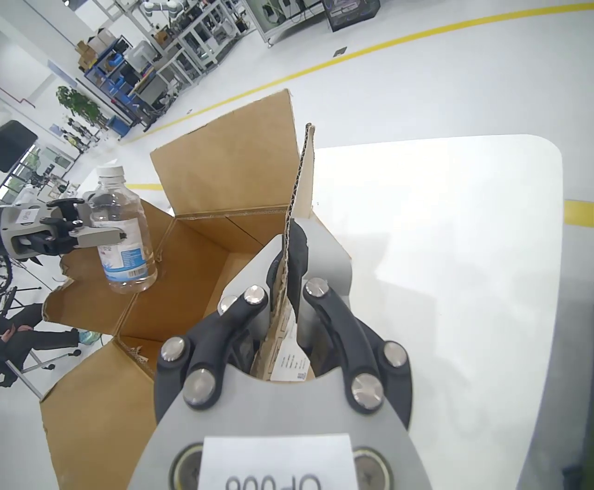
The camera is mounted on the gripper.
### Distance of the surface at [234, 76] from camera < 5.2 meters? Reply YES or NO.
YES

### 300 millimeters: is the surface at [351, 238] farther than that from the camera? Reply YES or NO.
YES

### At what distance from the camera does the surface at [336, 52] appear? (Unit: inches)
The surface at [336, 52] sits about 78.1 inches away.

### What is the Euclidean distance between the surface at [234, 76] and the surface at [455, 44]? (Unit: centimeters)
Around 290.2 centimeters.

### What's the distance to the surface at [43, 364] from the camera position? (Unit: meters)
It's 1.902 meters away.

